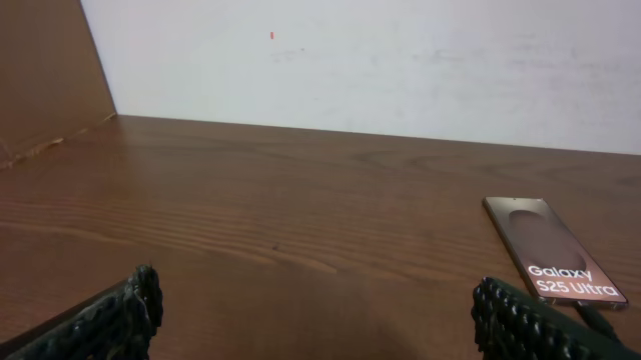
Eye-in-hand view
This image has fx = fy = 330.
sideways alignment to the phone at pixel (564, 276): right: 231 mm
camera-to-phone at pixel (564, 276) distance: 307 mm
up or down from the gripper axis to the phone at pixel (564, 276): down
